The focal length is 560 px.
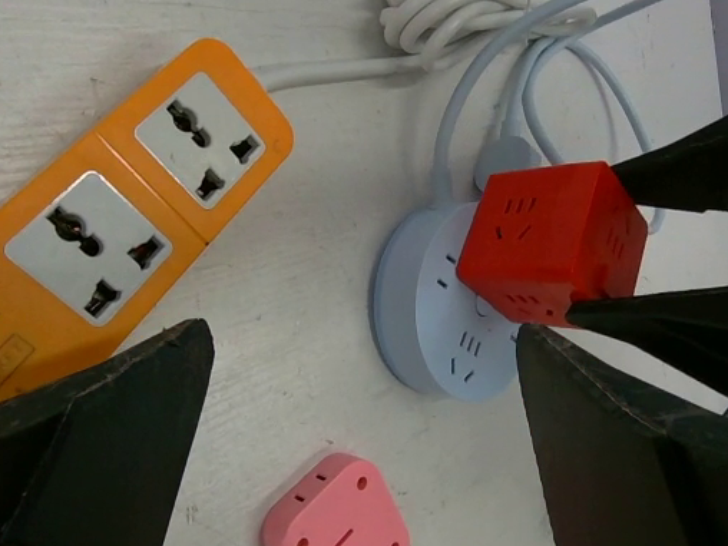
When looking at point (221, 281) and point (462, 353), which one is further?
point (462, 353)

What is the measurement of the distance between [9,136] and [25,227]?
0.043 m

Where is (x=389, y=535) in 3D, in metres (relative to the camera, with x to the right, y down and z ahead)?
(0.012, 0.120, 0.256)

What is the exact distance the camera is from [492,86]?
1.099 ft

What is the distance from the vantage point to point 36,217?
156 mm

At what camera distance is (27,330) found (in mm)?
154

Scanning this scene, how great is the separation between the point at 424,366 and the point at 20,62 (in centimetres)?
19.1

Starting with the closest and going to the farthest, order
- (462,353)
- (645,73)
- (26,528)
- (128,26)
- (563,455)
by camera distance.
(26,528) → (563,455) → (128,26) → (462,353) → (645,73)

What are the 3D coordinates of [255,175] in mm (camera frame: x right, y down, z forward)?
(-38, -34, 199)

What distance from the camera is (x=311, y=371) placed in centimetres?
24.9

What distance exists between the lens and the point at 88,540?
3.60 inches

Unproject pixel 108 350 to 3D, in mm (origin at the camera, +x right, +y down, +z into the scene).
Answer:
(-75, 23, 167)

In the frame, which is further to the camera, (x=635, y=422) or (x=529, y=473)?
(x=529, y=473)

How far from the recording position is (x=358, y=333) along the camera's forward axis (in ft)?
0.876

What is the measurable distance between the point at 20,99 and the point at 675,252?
0.518 metres

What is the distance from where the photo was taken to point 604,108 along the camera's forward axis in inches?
16.71

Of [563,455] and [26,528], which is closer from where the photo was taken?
[26,528]

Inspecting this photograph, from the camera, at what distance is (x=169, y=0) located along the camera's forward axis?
0.211 meters

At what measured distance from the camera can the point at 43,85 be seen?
18.4 centimetres

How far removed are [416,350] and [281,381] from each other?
0.061 meters

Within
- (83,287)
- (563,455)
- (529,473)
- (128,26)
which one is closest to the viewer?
(563,455)

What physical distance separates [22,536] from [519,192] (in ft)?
0.755

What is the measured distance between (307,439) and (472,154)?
7.17 inches
